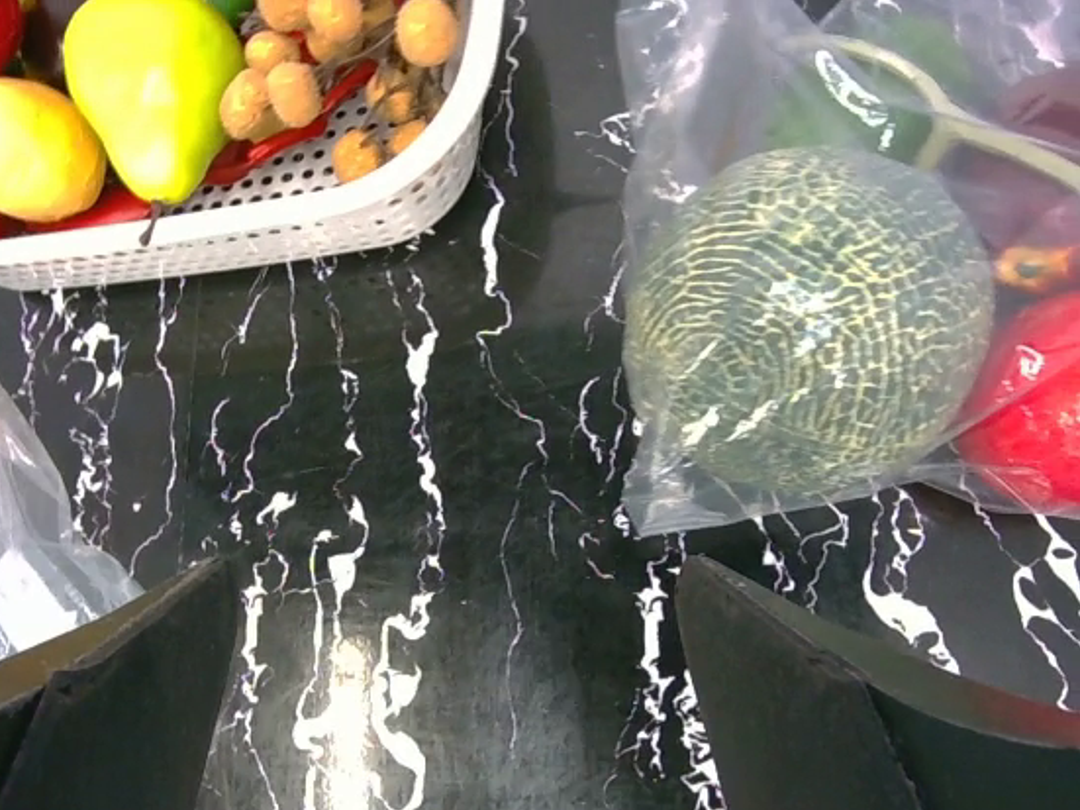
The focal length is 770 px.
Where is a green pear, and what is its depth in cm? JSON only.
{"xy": [149, 59], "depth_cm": 30.3}
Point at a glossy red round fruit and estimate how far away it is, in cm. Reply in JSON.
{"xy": [1026, 448], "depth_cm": 25.5}
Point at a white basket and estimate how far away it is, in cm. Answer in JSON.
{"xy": [285, 212], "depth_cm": 30.9}
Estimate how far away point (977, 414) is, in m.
0.25
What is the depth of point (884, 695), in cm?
8.0
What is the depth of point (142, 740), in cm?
10.4
